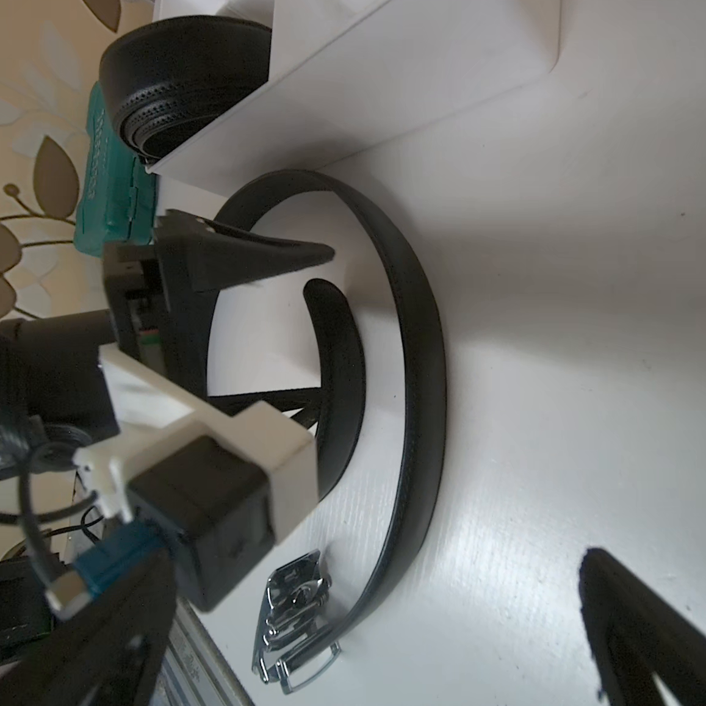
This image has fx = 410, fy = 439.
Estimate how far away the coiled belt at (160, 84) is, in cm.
27.8
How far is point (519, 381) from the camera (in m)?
0.189
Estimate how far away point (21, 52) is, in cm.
58.2
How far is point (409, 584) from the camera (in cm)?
22.1
